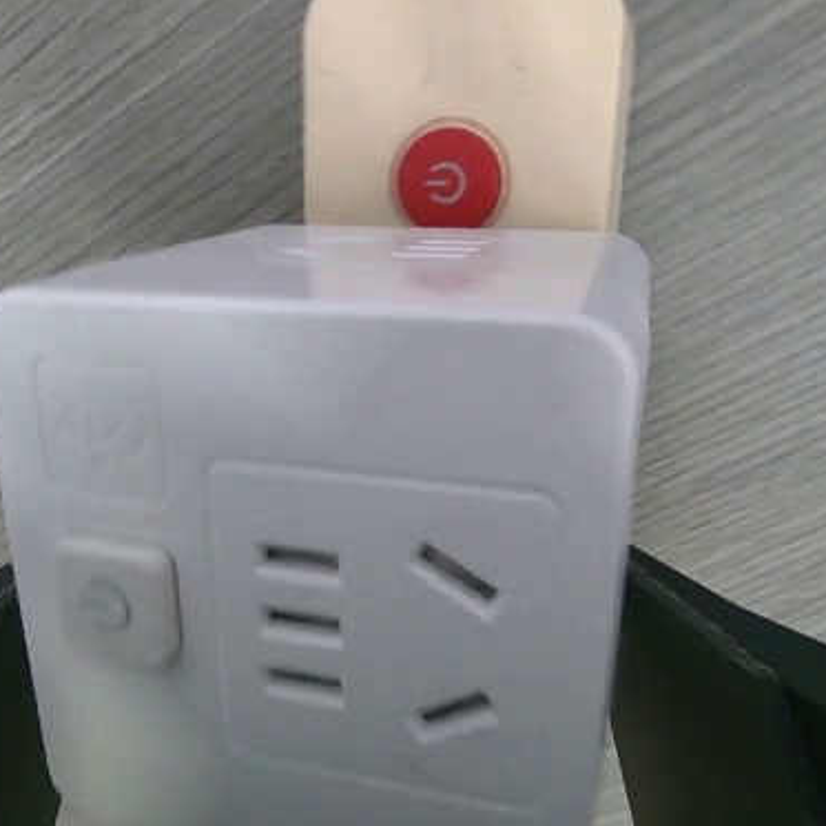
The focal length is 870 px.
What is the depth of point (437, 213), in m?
0.132
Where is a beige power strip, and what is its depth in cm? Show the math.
Position in the image: (468, 74)
Opposite edges: (304, 87), (630, 87)
Apparent size = 630 − 304 = 326 px
Actual size ≈ 4.8 cm
Depth = focal length × actual size ÷ apparent size = 870 × 4.8 ÷ 326 = 12.8 cm
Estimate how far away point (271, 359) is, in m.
0.070
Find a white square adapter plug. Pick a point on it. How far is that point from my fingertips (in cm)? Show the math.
Where the fingertips would meet: pixel (343, 560), depth ≈ 14.9 cm
White square adapter plug: pixel (315, 466), depth ≈ 7.2 cm
Forward = object depth − fingertip depth = 7.2 − 14.9 = -7.7 cm
Right of the fingertips ≈ -0.1 cm
Down from the fingertips ≈ -1.7 cm
Total distance = √(forward² + right² + down²) = √((-7.7)² + (-0.1)² + (-1.7)²) = 7.9 cm
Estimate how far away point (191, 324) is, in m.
0.071
